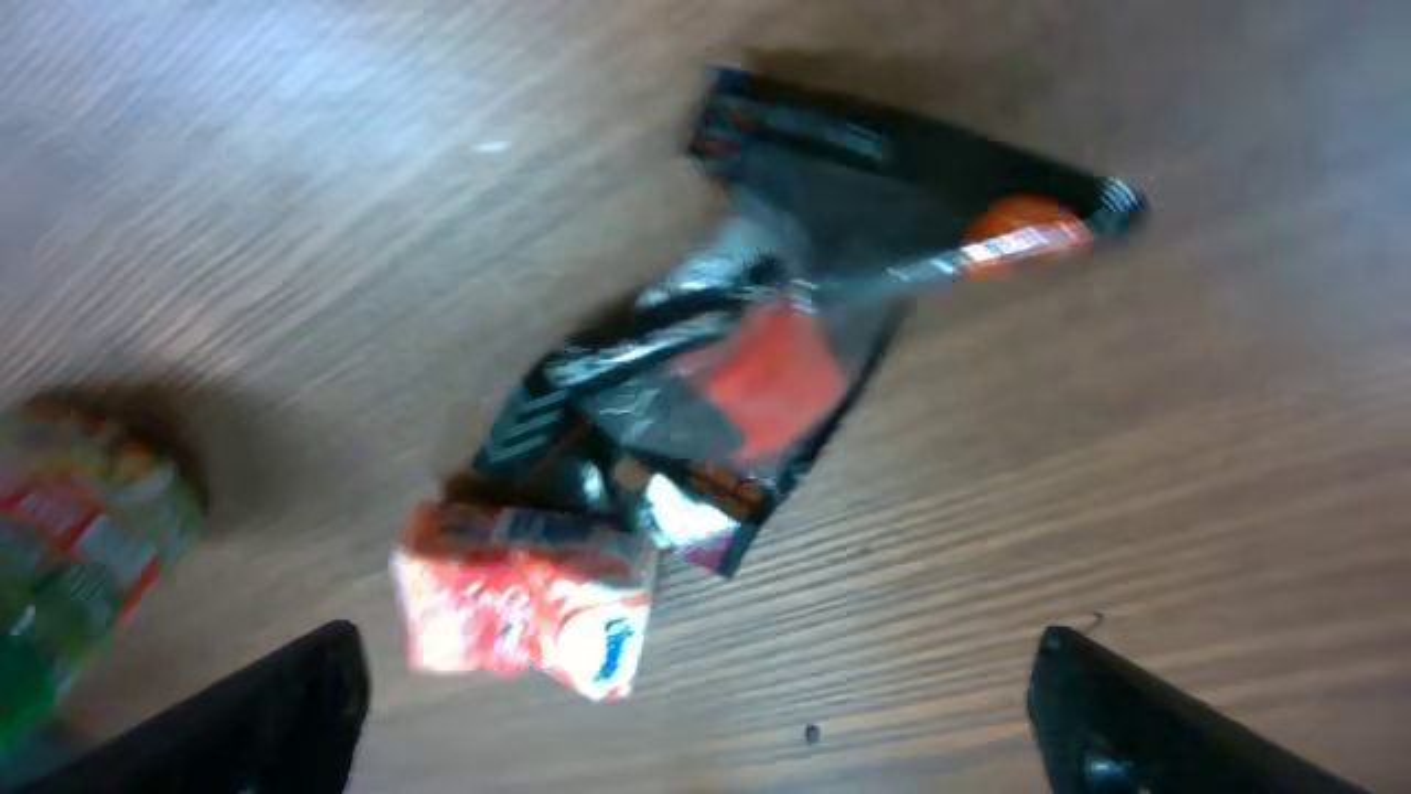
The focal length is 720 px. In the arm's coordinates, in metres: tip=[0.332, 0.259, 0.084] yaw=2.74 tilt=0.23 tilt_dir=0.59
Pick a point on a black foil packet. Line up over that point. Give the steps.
Black foil packet: pixel (669, 420)
Spot straight below the gripper: (743, 364)
Offset right in the image ≈ -0.017 m
Offset up in the image ≈ -0.018 m
Image right, in the arm's axes = (cos(yaw), sin(yaw)) = (cos(2.74), sin(2.74)) = (-0.920, 0.391)
Image up, in the arm's axes = (-sin(yaw), cos(yaw)) = (-0.391, -0.920)
Move = offset right × image right + offset up × image up = -0.017 × (-0.920, 0.391) + (-0.018) × (-0.391, -0.920) = (0.023, 0.010) m
New position = tip + move = (0.332, 0.259) + (0.023, 0.010) = (0.355, 0.269) m
Length of the move = √(0.023² + 0.010²) = 0.025 m
Lined up before the move (within 0.02 m)? 0.025 ≥ 0.02, so no
